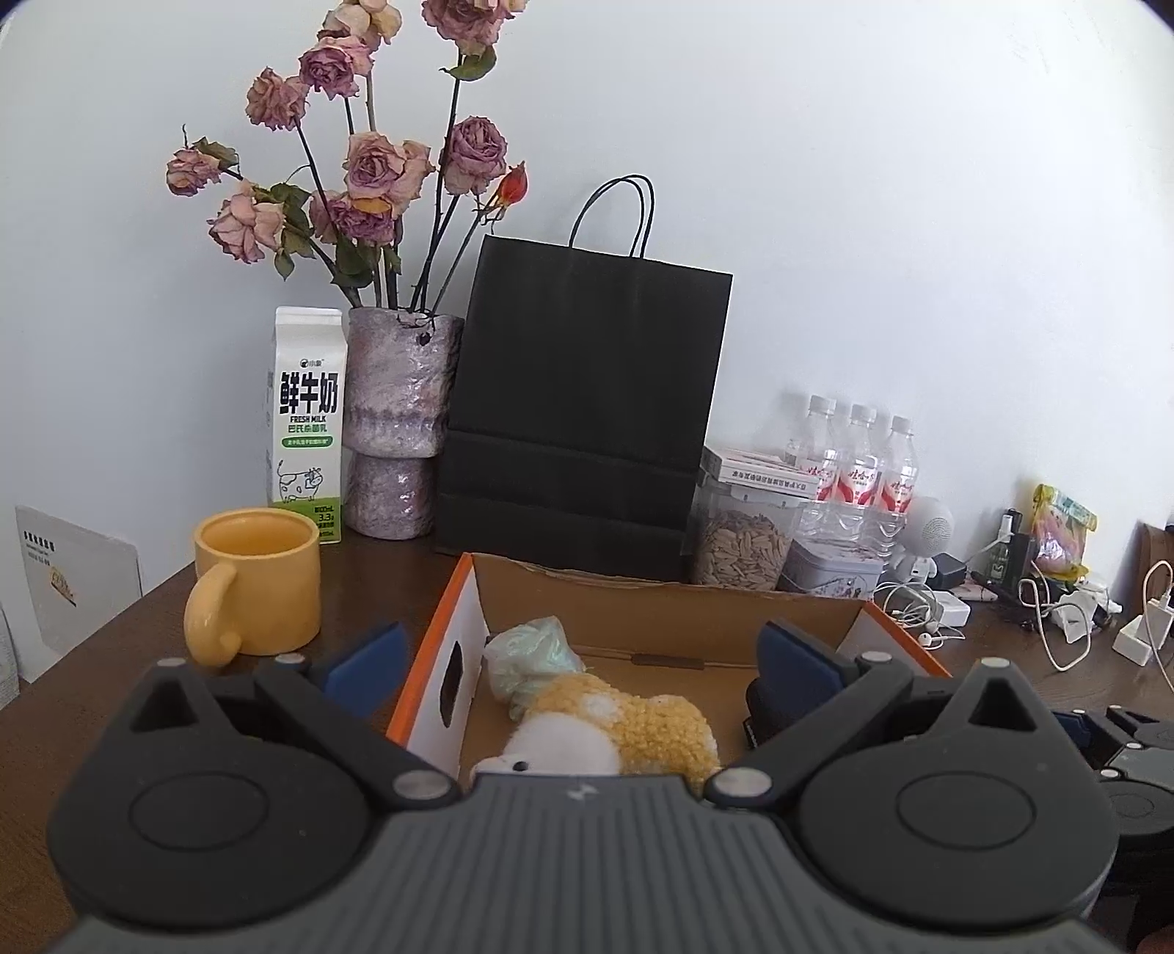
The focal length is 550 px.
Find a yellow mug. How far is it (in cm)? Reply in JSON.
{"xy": [254, 580], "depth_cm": 29.9}
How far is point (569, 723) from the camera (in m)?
0.237
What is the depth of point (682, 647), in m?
0.409
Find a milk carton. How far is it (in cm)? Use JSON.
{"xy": [307, 426], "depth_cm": 46.9}
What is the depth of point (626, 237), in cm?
57.8
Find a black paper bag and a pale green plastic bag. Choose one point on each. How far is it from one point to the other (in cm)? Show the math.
Black paper bag: pixel (580, 412), depth ≈ 52.7 cm
Pale green plastic bag: pixel (533, 654), depth ≈ 30.2 cm
Gap in the image plane ≈ 17.1 cm
Depth gap = 52.7 − 30.2 = 22.5 cm
Total distance = √(gap in the image plane² + depth gap²) = √(17.1² + 22.5²) = 28.3 cm
